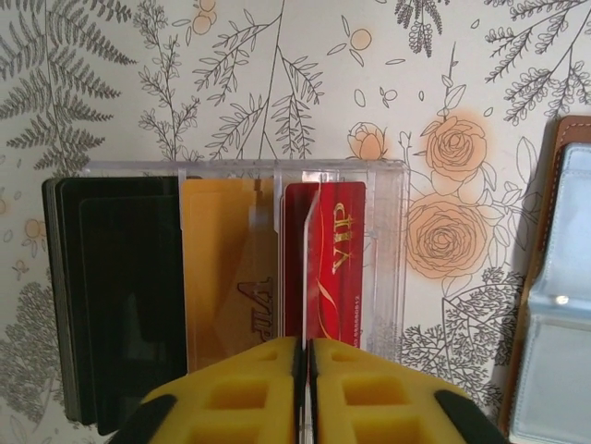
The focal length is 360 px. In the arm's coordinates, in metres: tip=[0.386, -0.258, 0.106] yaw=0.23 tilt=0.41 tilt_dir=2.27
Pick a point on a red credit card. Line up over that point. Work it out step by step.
Red credit card: pixel (333, 282)
Going straight down, the gripper lands at: (330, 295)
Error right in the image ~ 0.001 m
Error up in the image ~ 0.004 m
Image right, in the arm's axes = (cos(yaw), sin(yaw)) = (cos(0.23), sin(0.23)) = (0.974, 0.228)
Image up, in the arm's axes = (-sin(yaw), cos(yaw)) = (-0.228, 0.974)
Move = error right * image right + error up * image up = 0.001 * (0.974, 0.228) + 0.004 * (-0.228, 0.974) = (0.000, 0.004) m
Goal = tip + move = (0.386, -0.258) + (0.000, 0.004) = (0.386, -0.254) m
Length of the move = sqrt(0.000**2 + 0.004**2) = 0.004 m
Already lined up (within 0.02 m)? 0.004 < 0.02, so yes
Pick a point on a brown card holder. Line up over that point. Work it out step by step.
Brown card holder: pixel (573, 127)
Going straight down, the gripper lands at: (330, 295)
Error right in the image ~ 0.100 m
Error up in the image ~ 0.067 m
Image right, in the arm's axes = (cos(yaw), sin(yaw)) = (cos(0.23), sin(0.23)) = (0.974, 0.228)
Image up, in the arm's axes = (-sin(yaw), cos(yaw)) = (-0.228, 0.974)
Move = error right * image right + error up * image up = 0.100 * (0.974, 0.228) + 0.067 * (-0.228, 0.974) = (0.082, 0.088) m
Goal = tip + move = (0.386, -0.258) + (0.082, 0.088) = (0.468, -0.170) m
Length of the move = sqrt(0.082**2 + 0.088**2) = 0.120 m
Already lined up (within 0.02 m)? 0.120 >= 0.02, so no
